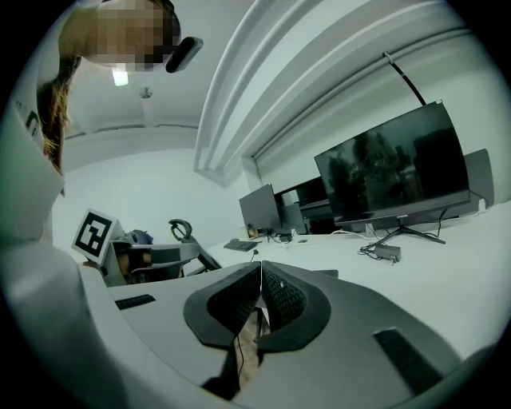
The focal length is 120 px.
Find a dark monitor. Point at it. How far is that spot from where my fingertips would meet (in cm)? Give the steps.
Where the fingertips would meet: pixel (255, 260), depth ≈ 10.7 cm
Dark monitor: pixel (259, 211), depth ≈ 106.8 cm
Forward = object depth - fingertip depth = 106.8 - 10.7 = 96.1 cm
Right of the fingertips ≈ -1.7 cm
Down from the fingertips ≈ 1.3 cm
Straight-line distance = √(forward² + right² + down²) = √(96.1² + (-1.7)² + 1.3²) = 96.1 cm
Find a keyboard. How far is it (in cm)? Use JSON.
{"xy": [242, 246], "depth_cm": 96.1}
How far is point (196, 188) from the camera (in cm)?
181.3
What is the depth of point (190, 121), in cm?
198.2
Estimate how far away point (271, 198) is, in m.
0.916
